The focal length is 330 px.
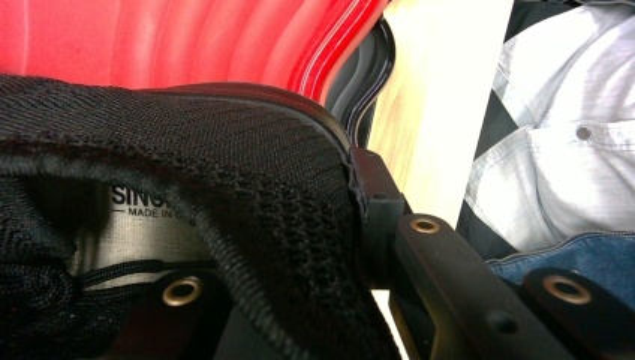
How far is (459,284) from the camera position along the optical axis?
0.060 metres

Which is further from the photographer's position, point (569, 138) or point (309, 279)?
point (569, 138)

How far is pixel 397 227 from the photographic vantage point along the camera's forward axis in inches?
3.13

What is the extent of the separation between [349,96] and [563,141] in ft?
0.954

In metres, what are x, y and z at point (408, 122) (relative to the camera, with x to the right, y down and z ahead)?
(0.132, -0.085, 0.475)

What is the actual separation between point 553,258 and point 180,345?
0.552 m

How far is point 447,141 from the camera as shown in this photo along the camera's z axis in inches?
18.34

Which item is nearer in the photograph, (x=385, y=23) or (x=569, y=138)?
(x=385, y=23)

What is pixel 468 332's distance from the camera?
50mm

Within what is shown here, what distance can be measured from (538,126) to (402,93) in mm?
193

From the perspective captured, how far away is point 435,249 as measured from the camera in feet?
0.233

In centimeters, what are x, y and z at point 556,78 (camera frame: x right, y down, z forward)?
(33.9, -14.4, 45.7)

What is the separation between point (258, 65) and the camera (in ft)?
0.620

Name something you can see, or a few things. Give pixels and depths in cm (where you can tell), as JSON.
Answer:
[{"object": "black mesh shoe", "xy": [247, 186]}, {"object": "red tray", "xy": [186, 45], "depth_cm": 17.8}]

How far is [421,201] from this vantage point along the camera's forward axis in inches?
18.94

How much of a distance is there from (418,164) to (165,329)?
459 millimetres

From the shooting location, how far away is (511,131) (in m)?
0.503

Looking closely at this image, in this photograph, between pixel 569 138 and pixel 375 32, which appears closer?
pixel 375 32
